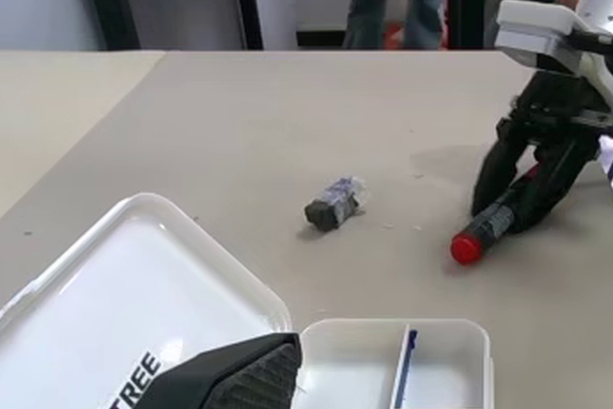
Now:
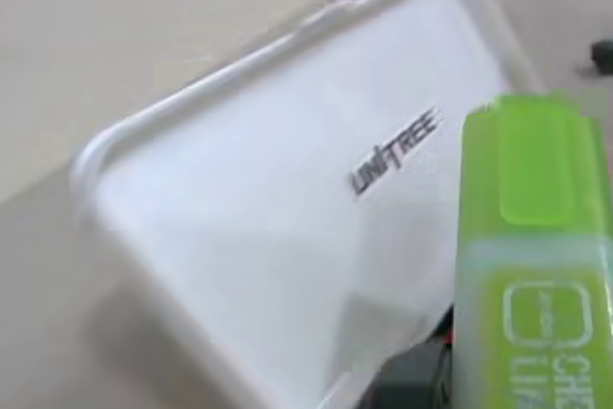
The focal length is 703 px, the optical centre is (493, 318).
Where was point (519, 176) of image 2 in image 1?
out of view
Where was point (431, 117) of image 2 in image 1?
[151, 359]
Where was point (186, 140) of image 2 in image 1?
out of view
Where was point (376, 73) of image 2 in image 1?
[81, 338]
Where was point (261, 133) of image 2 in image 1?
out of view
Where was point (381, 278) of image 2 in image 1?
out of view
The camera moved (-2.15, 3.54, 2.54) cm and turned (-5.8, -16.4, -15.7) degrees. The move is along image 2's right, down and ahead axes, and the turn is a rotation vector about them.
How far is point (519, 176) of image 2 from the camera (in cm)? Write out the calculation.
In image 1: out of view, so can't triangulate
Estimated depth ≈ 10.9 cm
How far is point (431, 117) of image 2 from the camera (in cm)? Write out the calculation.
In image 1: (151, 359)
Lens distortion: small
Without the rotation = (151, 359) rotated by (5.8, 16.4, 15.7) degrees = (383, 228)
Shift in y = 228 - 117 = 111 px
Pixels from centre = 228 - 318 = -90 px
Depth = (focal length × move down - pixels from centre × move ahead) / shift = (703 × 3.54 - (-90) × 2.54) / 111 = (2488.62 - (-228.6)) / 111 = 2717.22 / 111 = 24.5 cm
